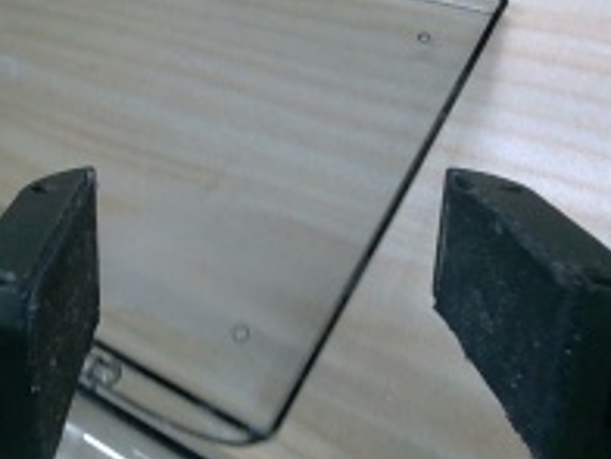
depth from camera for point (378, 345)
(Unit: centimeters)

Maybe 15.2 centimeters.

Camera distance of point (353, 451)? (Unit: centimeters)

It's 14.6 centimeters away.

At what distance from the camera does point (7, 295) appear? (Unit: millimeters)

Point (7, 295) sits about 65 millimeters away.

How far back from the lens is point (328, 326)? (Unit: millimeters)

Somewhere near 156 millimeters.

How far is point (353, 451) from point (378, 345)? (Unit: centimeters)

Looks like 2.2 centimeters.

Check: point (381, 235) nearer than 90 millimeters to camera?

no

